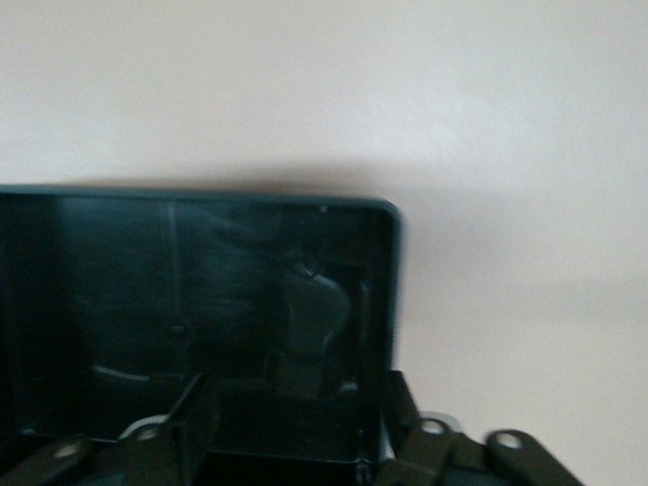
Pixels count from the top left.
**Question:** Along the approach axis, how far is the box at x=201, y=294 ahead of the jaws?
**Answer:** about 117 mm

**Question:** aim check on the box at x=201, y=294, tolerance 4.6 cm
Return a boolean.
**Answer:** false

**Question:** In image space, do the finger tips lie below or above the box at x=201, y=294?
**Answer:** below

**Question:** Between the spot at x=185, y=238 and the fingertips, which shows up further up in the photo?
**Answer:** the spot at x=185, y=238

